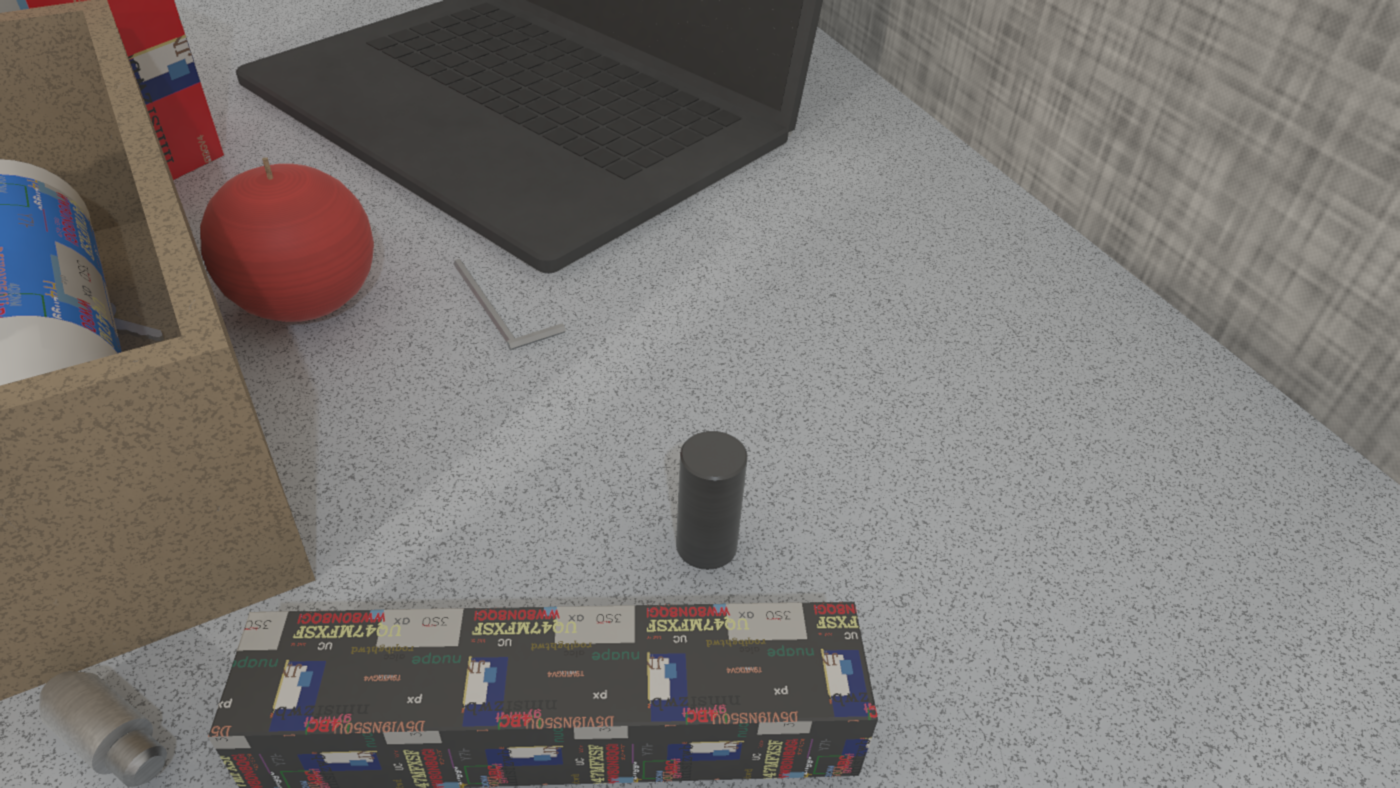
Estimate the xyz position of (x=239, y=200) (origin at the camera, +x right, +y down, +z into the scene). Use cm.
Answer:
(-21.2, -8.9, 44.8)

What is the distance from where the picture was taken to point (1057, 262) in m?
0.564

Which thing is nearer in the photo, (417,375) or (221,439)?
(221,439)

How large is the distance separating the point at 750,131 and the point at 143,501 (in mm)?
437

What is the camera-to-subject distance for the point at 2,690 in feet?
1.103

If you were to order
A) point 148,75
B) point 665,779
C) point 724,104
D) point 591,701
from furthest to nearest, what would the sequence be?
point 724,104, point 148,75, point 665,779, point 591,701

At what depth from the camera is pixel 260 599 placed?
0.372 meters

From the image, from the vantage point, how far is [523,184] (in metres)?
0.577

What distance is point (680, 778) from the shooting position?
1.071ft

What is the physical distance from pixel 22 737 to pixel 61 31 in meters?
0.336

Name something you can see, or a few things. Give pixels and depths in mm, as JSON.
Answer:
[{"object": "cylinder", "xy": [710, 499], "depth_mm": 363}, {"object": "laptop", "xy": [553, 107], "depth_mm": 647}]

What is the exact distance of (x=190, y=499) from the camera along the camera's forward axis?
12.87 inches

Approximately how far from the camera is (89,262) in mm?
436

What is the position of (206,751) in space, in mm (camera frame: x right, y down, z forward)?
(-167, 121, 329)

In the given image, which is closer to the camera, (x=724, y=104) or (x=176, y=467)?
(x=176, y=467)

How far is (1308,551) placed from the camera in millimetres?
415

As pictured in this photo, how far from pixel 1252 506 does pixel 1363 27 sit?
20.8 cm

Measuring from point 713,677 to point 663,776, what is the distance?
42 mm
